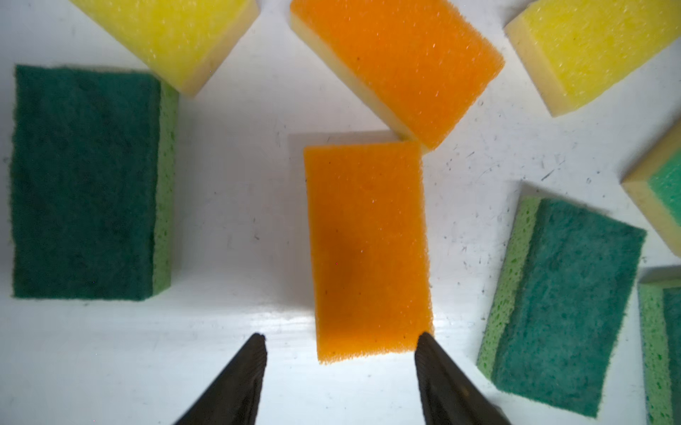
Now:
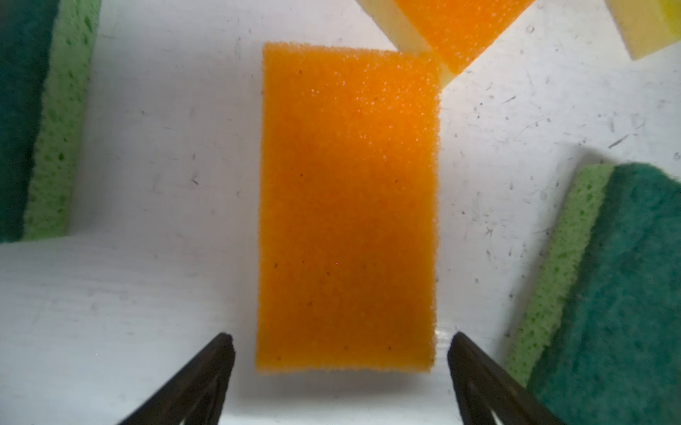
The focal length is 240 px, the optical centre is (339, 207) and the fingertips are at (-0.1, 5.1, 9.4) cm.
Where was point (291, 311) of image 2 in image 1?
[338, 321]
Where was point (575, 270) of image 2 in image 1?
[521, 271]
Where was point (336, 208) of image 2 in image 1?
[361, 250]
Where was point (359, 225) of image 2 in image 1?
[377, 260]
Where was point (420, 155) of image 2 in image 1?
[413, 209]
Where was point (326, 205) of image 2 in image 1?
[355, 249]
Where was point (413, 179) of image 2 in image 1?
[409, 226]
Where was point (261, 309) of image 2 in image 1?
[318, 322]
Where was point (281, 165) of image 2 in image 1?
[323, 226]
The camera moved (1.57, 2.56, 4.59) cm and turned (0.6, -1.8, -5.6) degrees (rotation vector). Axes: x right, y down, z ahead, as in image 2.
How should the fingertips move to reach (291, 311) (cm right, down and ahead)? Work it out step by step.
In image 1: (338, 321)
Lens distortion: small
With the camera's turn undone = (338, 321) rotated by (-0.6, 1.8, 5.6) degrees = (334, 324)
Disparity in x = 334 - 291 = 43 px
Pixels from centre = 334 - 339 = -5 px
Depth = (focal length × move right - pixels from centre × move ahead) / disparity = (240 × 1.57 - (-5) × 4.59) / 43 = (376.8 - (-22.95)) / 43 = 399.75 / 43 = 9.3 cm
Right of the camera ≈ -1.8 cm
Down from the camera ≈ 3.8 cm
Offset = (right, down, depth) - fingertips = (-1.8, 3.8, 9.3) - (-0.1, 5.1, 9.4) = (-1.7, -1.3, -0.1) cm
Between the fingers? maybe
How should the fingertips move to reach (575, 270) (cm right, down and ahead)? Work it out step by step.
In image 1: (521, 271)
Lens distortion: small
With the camera's turn undone = (521, 271) rotated by (-0.6, 1.8, 5.6) degrees = (526, 294)
Disparity in x = 526 - 575 = -49 px
Pixels from centre = 526 - 339 = 187 px
Depth = (focal length × move right - pixels from centre × move ahead) / disparity = (240 × 1.57 - 187 × 4.59) / (-49) = (376.8 - 858.33) / (-49) = -481.53 / (-49) = 9.8 cm
Right of the camera = (x - centre x) × depth / focal length = (575 - 339) × 9.8 / 240 = 9.6 cm
Down from the camera = (y - centre y) × depth / focal length = (270 - 207) × 9.8 / 240 = 2.6 cm
Offset = (right, down, depth) - fingertips = (9.6, 2.6, 9.8) - (-0.1, 5.1, 9.4) = (9.7, -2.5, 0.4) cm
Between the fingers? no
